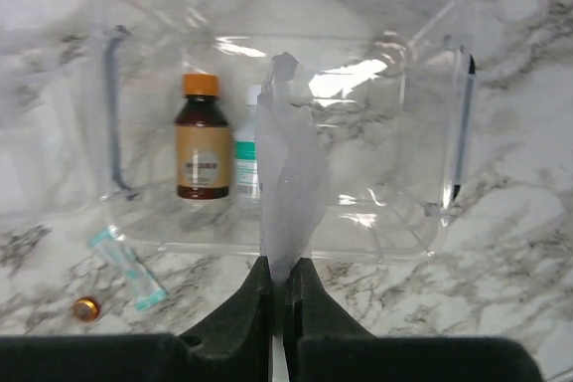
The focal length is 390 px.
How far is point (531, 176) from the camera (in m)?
0.34
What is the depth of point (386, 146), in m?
0.34
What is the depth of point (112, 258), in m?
0.38
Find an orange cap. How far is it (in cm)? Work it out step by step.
Pixel: (198, 85)
Opposite edges: (183, 85), (217, 85)
Span in pixels = 217 - 183 = 34 px
Physical span ≈ 2.7 cm
Distance from the camera = focal length · physical span / span in pixels = 390 · 2.7 / 34 = 31.0 cm
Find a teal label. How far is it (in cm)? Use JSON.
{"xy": [244, 149], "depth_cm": 30.9}
